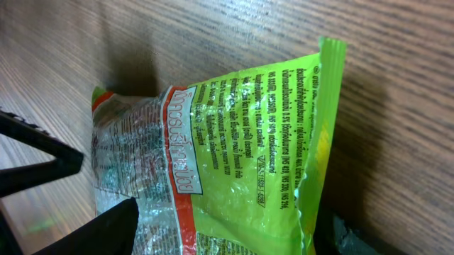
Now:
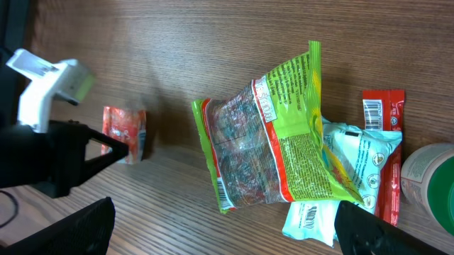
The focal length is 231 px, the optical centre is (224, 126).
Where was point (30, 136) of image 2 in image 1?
moved
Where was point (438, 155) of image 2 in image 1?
out of view
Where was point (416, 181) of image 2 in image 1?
out of view
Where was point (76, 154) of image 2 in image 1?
moved
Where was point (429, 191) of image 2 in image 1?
out of view
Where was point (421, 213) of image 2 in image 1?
out of view
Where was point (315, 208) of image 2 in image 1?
out of view
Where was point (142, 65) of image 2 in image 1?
out of view
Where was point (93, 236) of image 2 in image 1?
on the gripper
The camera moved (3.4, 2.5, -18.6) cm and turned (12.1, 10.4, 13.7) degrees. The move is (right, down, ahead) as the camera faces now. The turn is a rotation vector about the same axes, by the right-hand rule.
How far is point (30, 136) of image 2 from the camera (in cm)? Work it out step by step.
Same point in image 1: it moved, so can't triangulate
Depth ≈ 20.6 cm
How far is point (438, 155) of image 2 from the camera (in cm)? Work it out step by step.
Same point in image 1: out of view, so can't triangulate
Depth ≈ 16.6 cm
